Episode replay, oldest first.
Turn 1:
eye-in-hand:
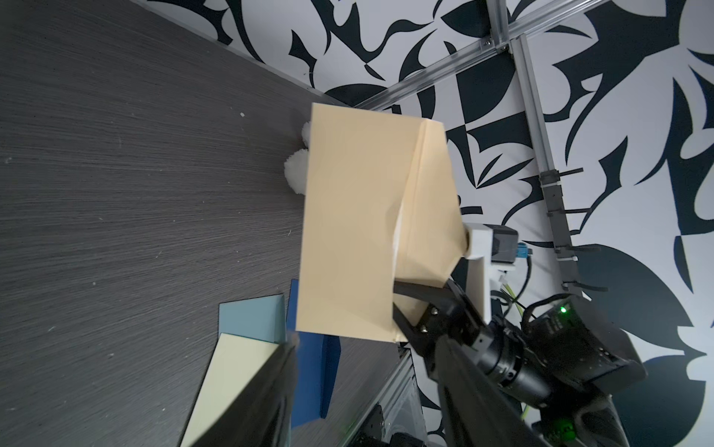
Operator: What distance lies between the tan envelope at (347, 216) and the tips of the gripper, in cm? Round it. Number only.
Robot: 15
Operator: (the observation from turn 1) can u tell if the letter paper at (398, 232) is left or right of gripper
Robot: right
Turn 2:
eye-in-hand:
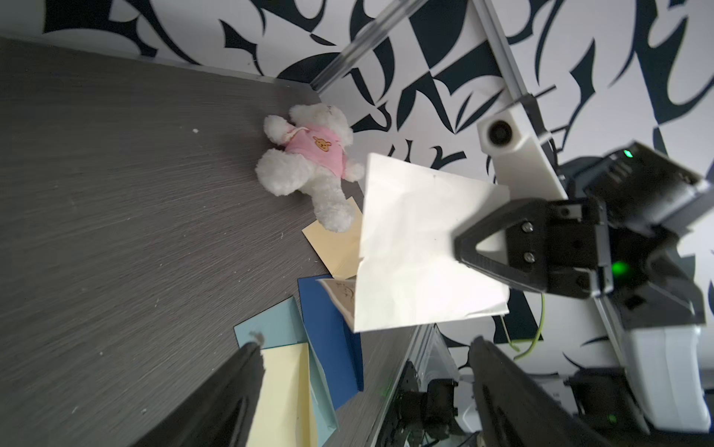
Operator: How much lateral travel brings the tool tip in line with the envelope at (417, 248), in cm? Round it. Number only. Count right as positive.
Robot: 3
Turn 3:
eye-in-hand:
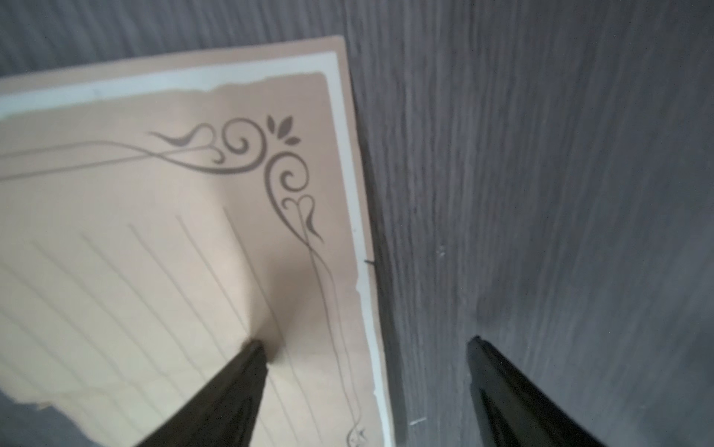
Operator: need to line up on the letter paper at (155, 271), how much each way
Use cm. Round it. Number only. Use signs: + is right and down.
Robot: (-6, -4)
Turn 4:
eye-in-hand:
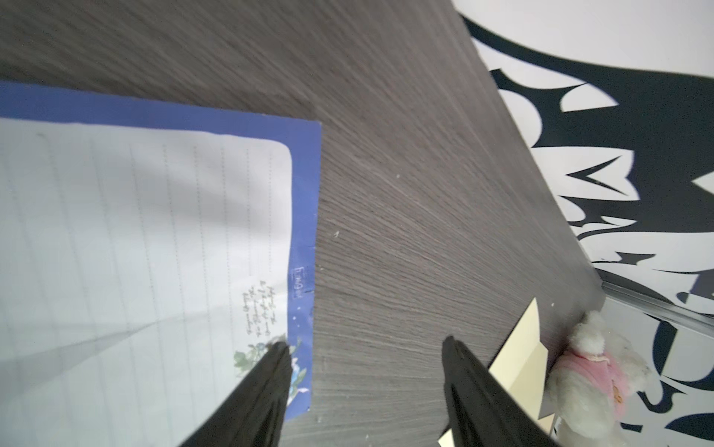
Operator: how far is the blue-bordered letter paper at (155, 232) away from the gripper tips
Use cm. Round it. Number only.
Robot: 9
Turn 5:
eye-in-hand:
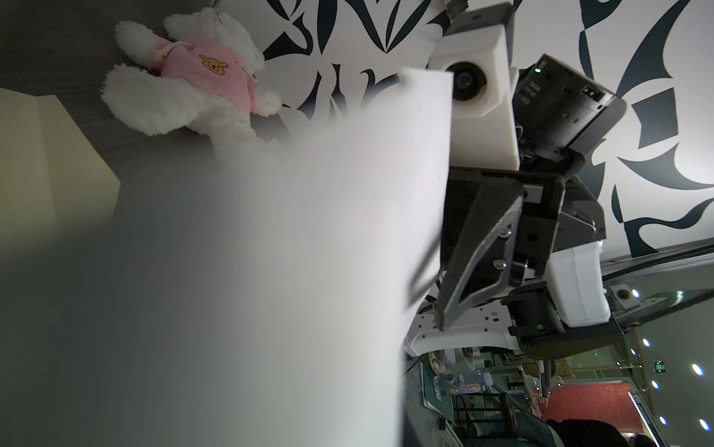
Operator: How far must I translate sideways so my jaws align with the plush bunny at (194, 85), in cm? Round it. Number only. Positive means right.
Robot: -24
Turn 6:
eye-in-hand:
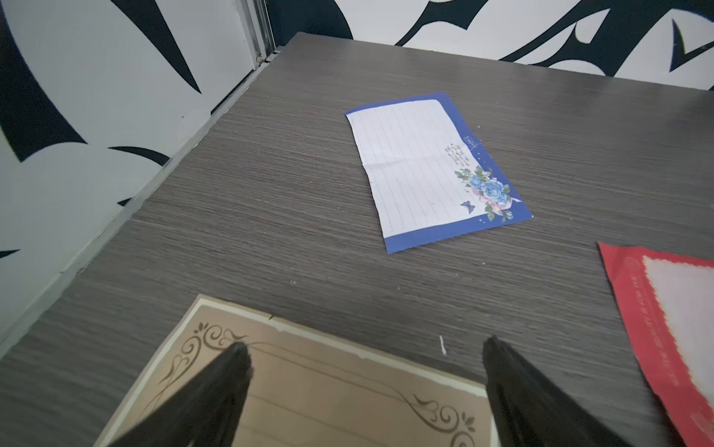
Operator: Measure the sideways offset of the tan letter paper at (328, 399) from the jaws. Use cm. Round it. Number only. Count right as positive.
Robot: -2
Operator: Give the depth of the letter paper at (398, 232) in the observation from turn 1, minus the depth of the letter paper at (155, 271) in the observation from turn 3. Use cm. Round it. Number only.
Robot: 17
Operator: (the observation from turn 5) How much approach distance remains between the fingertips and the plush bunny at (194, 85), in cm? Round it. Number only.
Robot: 34
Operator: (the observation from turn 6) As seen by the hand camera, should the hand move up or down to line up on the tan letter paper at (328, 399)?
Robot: down
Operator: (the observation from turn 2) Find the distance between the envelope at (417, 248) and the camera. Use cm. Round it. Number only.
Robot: 16
